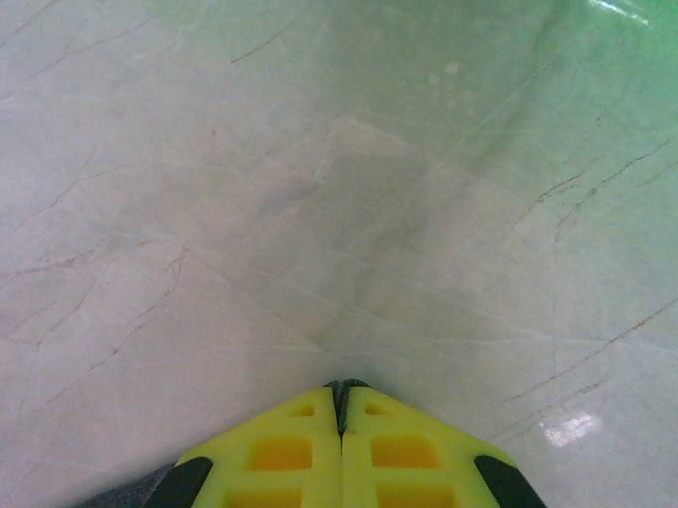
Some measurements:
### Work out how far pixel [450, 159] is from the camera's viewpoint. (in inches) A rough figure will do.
Close to 4 in.

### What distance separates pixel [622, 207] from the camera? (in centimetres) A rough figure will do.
I'd say 9 cm.

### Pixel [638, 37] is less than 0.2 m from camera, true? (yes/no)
Yes

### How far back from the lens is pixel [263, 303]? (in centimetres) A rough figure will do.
I'd estimate 10 cm.

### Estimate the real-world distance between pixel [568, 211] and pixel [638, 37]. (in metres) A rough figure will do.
I get 0.04 m.

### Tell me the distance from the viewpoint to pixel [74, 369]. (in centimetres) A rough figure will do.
Close to 10 cm.

